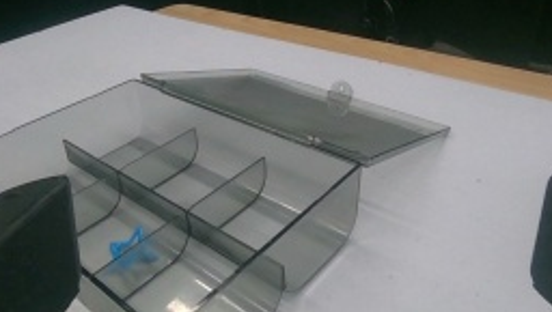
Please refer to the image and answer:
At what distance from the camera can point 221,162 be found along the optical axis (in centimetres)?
29.5

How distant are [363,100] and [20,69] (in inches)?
13.76

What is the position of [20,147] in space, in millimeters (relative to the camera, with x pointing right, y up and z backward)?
(-153, 5, -273)

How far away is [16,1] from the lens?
0.874 meters

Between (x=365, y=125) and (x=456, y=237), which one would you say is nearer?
(x=456, y=237)

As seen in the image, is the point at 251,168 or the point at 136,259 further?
the point at 251,168

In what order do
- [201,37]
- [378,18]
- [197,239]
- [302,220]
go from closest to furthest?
[302,220]
[197,239]
[201,37]
[378,18]

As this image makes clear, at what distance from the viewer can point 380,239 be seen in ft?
0.816

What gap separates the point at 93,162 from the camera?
0.924ft

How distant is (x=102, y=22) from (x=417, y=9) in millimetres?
1864

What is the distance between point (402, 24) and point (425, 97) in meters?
1.930

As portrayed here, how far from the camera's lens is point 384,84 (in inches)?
16.03

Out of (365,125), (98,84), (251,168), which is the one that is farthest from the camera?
(98,84)

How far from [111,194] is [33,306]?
20.3 cm

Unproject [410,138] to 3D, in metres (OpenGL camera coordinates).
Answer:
(0.086, 0.011, -0.304)

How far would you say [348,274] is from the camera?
22.9cm

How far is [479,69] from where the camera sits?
0.459 metres

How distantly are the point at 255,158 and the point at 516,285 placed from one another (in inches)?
5.77

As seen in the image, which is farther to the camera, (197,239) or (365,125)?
(365,125)

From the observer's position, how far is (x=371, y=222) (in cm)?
26.1

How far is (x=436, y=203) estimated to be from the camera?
273 millimetres

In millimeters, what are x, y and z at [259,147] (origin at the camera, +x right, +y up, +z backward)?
(-9, 5, -270)

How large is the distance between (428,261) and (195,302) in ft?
0.379
